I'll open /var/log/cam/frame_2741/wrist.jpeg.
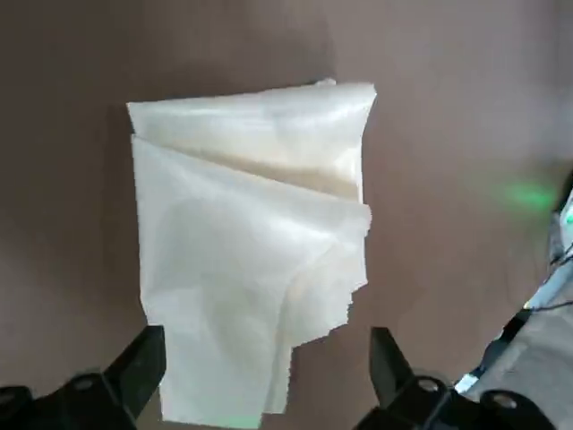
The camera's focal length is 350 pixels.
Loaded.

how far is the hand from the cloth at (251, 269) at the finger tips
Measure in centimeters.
~9 centimeters

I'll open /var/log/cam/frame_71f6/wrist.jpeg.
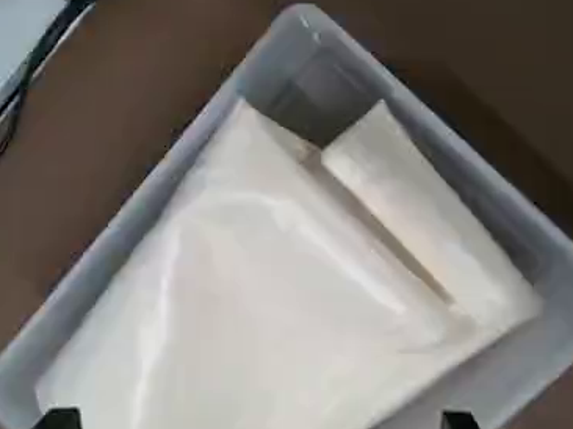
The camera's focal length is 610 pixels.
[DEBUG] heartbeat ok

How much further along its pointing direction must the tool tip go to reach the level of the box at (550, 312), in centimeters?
~22 centimeters

